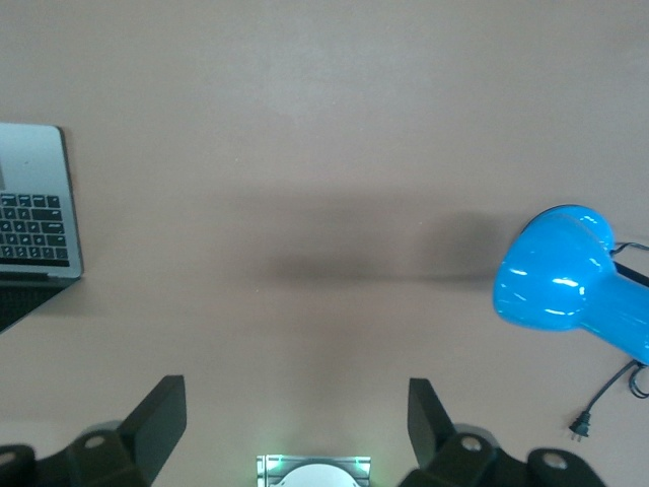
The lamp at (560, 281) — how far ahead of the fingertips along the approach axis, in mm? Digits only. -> 161
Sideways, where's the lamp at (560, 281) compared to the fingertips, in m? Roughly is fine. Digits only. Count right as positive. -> 0.21
